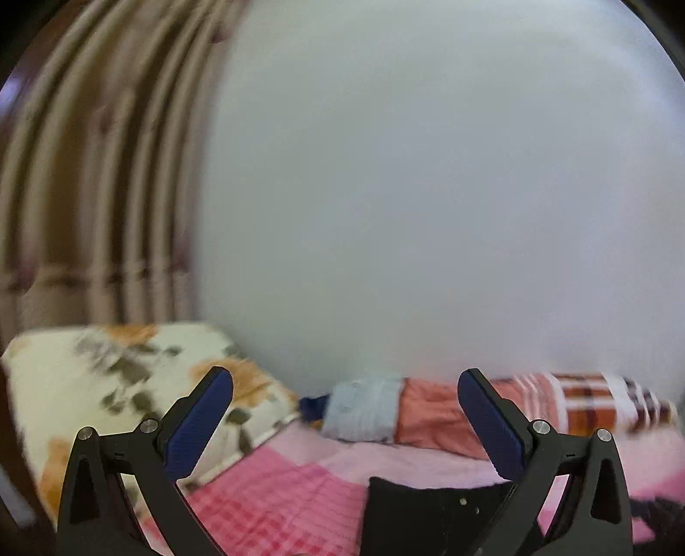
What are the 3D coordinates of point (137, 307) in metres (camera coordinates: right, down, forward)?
(-0.596, 0.079, 0.605)

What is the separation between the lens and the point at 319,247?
67.7 centimetres

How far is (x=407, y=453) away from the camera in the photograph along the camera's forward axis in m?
0.435

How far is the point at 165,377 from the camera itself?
40.6 centimetres

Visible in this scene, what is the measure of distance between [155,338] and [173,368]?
0.101 m

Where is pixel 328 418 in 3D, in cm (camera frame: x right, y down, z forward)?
(-3.1, 29.6, 50.4)

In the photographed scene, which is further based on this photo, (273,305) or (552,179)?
(273,305)

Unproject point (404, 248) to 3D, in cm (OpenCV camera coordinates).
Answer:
(14.3, -7.0, 60.7)

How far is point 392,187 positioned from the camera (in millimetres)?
609

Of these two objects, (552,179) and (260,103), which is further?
(260,103)

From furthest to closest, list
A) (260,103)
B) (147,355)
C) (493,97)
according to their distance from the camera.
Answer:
1. (260,103)
2. (493,97)
3. (147,355)

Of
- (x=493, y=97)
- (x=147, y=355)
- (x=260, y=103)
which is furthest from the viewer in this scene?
(x=260, y=103)

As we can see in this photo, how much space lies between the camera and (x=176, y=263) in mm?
749

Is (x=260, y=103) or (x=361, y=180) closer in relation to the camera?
(x=361, y=180)

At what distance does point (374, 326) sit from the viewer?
637 millimetres

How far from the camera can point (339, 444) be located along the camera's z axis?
18.09 inches

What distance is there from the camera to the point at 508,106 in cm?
48.6

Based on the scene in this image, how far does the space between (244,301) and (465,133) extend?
0.770m

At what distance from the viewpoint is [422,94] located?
0.563 m

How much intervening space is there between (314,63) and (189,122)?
465 mm

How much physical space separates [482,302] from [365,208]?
1.171 feet

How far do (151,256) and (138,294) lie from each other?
120 millimetres

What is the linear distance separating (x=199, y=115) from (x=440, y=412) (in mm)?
1143
